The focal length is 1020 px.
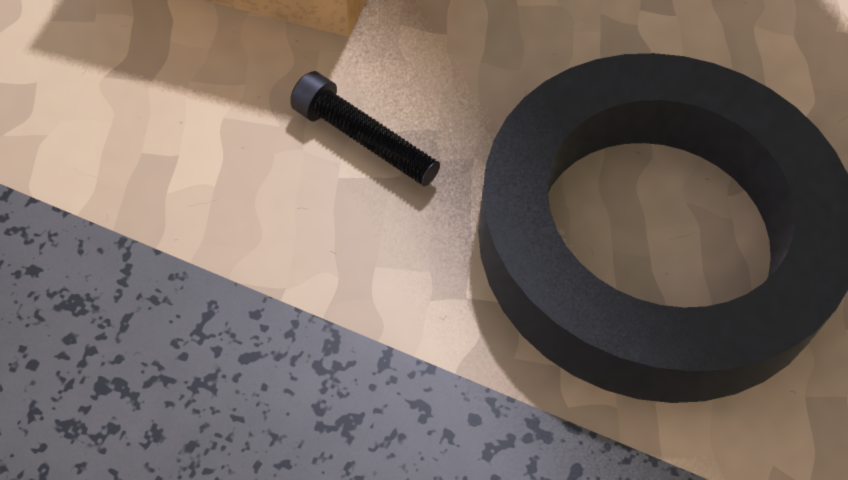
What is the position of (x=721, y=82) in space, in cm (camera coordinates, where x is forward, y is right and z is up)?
(33.9, 9.9, 5.2)

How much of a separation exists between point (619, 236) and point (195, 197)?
141mm

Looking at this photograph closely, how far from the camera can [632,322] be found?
29.4cm

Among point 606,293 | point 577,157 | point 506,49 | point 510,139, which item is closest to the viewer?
point 606,293

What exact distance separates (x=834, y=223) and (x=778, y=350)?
49 millimetres

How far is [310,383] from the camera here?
1.008ft

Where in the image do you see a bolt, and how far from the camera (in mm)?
(360, 127), 342 mm

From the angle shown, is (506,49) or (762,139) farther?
(506,49)

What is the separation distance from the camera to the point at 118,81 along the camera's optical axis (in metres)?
0.365

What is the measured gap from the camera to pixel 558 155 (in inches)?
12.97

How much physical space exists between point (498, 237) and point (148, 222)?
0.381 ft

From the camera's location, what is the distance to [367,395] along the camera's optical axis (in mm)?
306

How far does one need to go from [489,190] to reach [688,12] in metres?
0.129

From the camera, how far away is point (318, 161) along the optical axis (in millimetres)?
349

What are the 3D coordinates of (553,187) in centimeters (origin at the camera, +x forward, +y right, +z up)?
(34.6, 4.4, 1.8)

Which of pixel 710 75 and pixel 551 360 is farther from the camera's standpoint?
pixel 710 75

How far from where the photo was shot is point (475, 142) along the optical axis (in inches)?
13.96

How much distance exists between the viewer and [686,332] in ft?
0.959
